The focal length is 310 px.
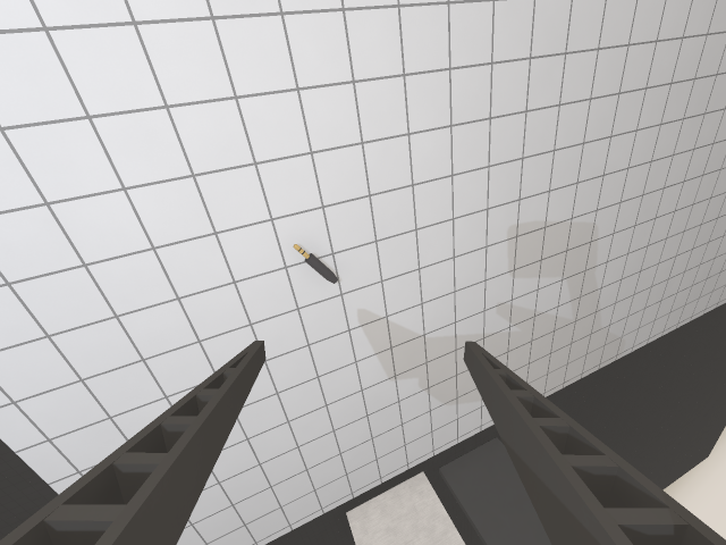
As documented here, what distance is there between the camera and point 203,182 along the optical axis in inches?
7.38

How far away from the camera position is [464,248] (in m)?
0.283

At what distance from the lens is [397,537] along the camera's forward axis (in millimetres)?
1406

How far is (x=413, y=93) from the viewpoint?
8.43 inches

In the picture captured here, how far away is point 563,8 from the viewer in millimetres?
232

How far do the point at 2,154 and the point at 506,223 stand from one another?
34.4 centimetres

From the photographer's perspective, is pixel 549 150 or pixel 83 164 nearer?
pixel 83 164

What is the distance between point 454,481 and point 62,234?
1945 mm

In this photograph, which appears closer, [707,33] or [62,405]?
[62,405]

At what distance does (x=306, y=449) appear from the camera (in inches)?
11.95

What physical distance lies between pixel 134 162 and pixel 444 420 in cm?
38.6

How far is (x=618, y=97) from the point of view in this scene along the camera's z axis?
284 millimetres

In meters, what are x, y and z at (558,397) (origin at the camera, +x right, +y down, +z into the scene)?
(1.219, 0.781, 1.907)

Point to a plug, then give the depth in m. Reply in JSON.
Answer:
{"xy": [318, 265], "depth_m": 0.227}

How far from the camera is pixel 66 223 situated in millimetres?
170

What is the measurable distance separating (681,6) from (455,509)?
2.436 metres

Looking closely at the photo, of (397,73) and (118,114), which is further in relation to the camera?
(397,73)

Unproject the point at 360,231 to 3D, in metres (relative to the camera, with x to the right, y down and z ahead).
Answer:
(-0.002, -0.032, 0.238)
